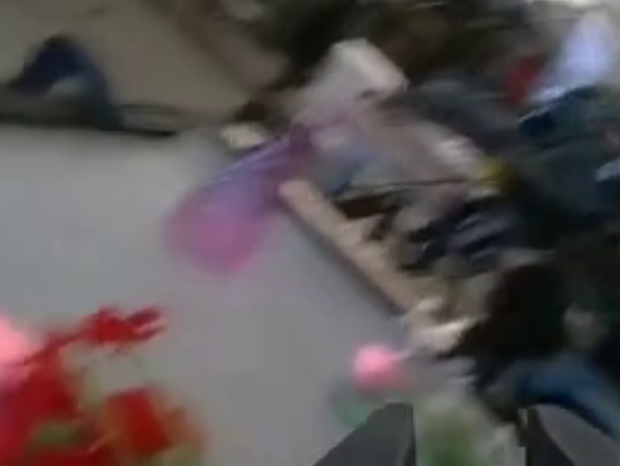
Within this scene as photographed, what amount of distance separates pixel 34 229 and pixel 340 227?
0.460 meters

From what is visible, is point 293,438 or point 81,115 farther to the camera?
point 81,115

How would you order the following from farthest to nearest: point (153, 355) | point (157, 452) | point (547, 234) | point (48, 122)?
point (48, 122) → point (547, 234) → point (153, 355) → point (157, 452)

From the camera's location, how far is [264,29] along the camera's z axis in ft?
18.433

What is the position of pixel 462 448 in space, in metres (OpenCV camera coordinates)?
(0.127, 0.180, 0.621)

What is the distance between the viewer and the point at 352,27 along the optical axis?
514.0 cm

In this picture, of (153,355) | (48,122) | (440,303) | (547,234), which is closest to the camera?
(153,355)

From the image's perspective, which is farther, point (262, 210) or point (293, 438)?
point (262, 210)

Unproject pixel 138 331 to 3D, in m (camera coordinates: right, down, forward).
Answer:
(-0.075, 0.045, 0.353)

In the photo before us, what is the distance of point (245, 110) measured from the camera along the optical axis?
4494 mm

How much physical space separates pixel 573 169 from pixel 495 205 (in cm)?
8.2

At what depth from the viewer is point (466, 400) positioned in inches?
27.85

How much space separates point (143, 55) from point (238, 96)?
0.717m

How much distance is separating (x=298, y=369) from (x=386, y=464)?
1.607 feet

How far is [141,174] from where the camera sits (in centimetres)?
66.2

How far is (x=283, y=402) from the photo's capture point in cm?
51.5

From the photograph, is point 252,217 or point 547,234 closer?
point 547,234

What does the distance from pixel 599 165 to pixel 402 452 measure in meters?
0.459

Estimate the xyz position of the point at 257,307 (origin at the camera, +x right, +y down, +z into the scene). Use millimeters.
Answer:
(-39, 59, 607)

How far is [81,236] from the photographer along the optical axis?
52.7 centimetres

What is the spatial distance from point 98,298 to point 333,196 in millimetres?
1460

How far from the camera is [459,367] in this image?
0.727m

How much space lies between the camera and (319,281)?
0.729m
